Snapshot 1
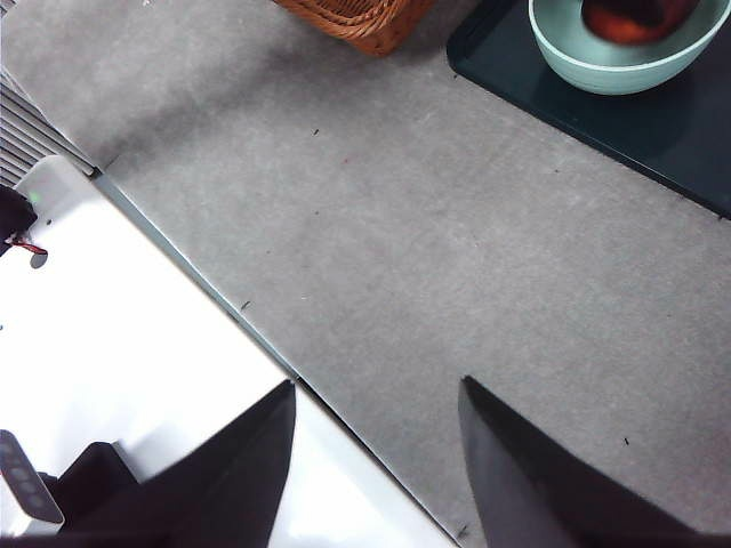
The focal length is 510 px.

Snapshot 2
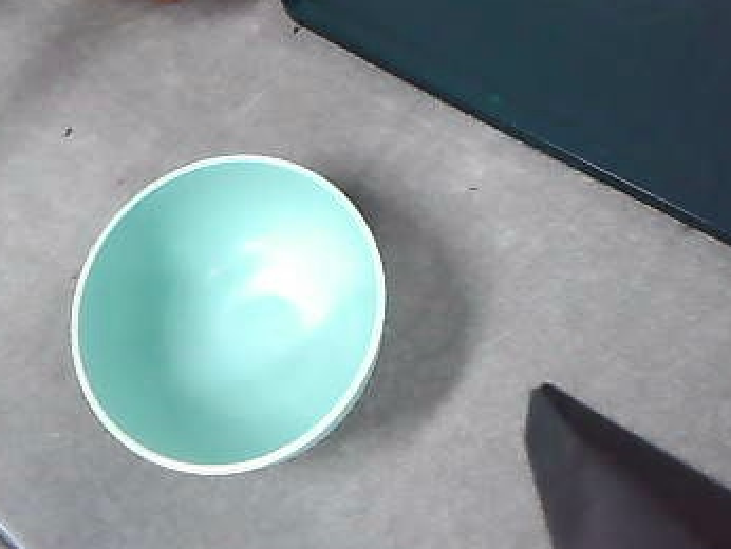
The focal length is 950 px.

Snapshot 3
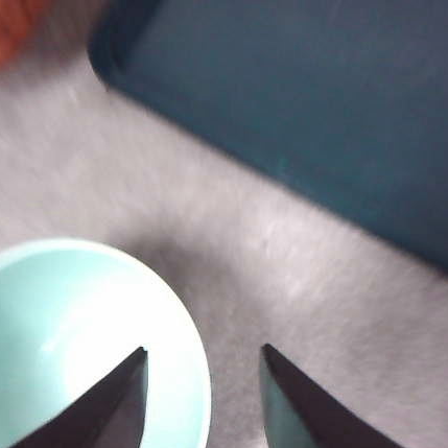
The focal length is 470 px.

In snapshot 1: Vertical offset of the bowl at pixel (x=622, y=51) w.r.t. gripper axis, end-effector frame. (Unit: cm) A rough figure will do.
9 up

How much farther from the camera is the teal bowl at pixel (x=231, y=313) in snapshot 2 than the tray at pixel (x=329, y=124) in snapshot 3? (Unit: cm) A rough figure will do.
17

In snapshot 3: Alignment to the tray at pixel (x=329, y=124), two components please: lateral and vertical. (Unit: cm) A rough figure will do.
6 right / 5 up

